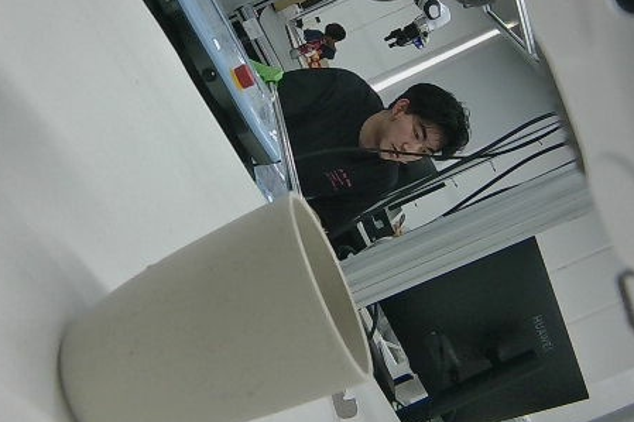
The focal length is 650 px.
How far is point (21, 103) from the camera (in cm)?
30.7
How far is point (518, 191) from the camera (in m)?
0.774
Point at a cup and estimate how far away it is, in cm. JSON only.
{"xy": [233, 330], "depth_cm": 22.5}
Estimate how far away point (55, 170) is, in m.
0.311
